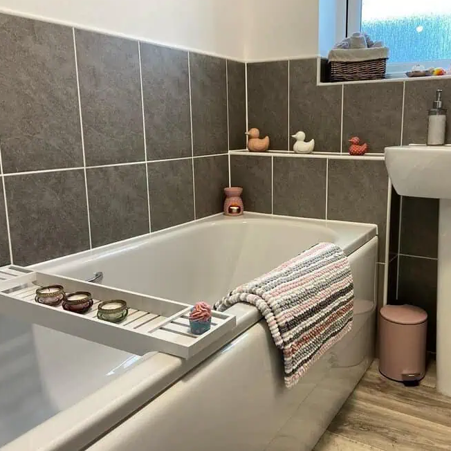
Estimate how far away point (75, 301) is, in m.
1.090
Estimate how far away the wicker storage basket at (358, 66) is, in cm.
204.1
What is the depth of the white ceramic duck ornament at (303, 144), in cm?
208.2
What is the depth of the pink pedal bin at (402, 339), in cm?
183.0
